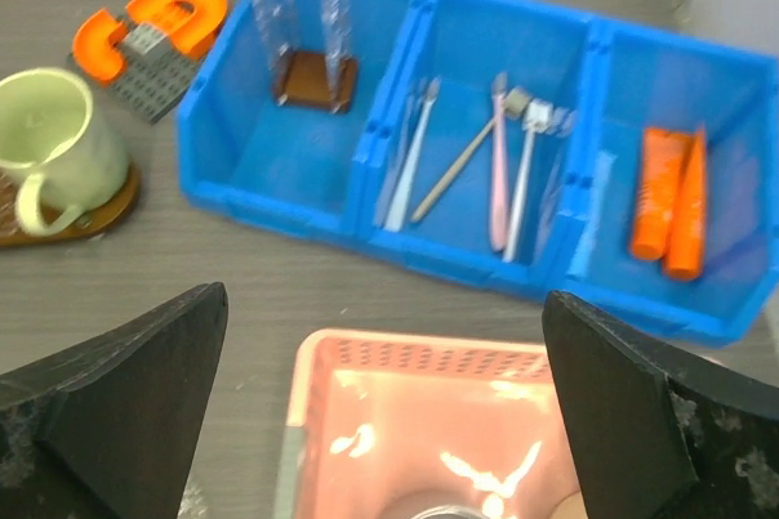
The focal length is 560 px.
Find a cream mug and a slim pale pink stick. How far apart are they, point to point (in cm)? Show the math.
Cream mug: at (40, 134), depth ≈ 46.4 cm
Slim pale pink stick: at (499, 220), depth ≈ 50.2 cm
Offset in the image plane ≈ 39.8 cm
Depth offset = 50.2 - 46.4 = 3.8 cm
Total distance = √(offset in the image plane² + depth offset²) = √(39.8² + 3.8²) = 40.0 cm
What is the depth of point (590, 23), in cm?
47.1
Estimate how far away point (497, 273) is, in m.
0.437
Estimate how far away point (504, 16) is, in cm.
49.1
